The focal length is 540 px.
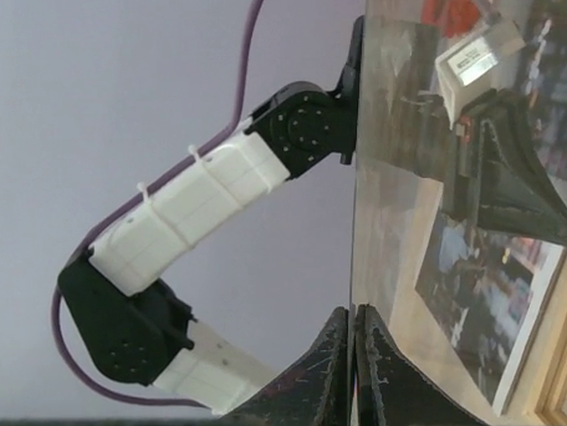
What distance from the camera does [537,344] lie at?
0.45m

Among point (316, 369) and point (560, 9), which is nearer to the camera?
point (316, 369)

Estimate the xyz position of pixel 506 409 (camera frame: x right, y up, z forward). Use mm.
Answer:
(209, -185, 471)

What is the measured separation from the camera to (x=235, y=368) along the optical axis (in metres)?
0.54

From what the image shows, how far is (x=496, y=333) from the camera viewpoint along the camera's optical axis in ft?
1.65

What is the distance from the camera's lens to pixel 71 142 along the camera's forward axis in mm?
821

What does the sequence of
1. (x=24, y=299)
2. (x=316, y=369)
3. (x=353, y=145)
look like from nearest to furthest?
(x=316, y=369), (x=353, y=145), (x=24, y=299)

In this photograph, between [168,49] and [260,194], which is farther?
[168,49]

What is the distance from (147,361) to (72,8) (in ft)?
1.73

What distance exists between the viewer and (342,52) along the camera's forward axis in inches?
32.64

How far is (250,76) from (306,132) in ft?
1.32

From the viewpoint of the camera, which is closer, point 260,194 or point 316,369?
point 316,369

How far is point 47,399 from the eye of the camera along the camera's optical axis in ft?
2.92

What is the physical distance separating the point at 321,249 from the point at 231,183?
0.43 meters

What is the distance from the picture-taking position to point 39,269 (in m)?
0.85

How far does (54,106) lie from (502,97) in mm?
638

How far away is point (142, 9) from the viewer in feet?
2.61

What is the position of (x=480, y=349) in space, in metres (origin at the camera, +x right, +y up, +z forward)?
(0.206, -0.142, 0.532)

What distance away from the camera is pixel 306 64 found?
827 mm

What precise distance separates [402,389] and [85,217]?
0.82 meters

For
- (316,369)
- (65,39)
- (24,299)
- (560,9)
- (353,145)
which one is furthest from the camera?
(24,299)

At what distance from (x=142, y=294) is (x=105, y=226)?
2.77 inches

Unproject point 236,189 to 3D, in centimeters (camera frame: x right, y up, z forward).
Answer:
(-3.8, 1.9, 47.1)
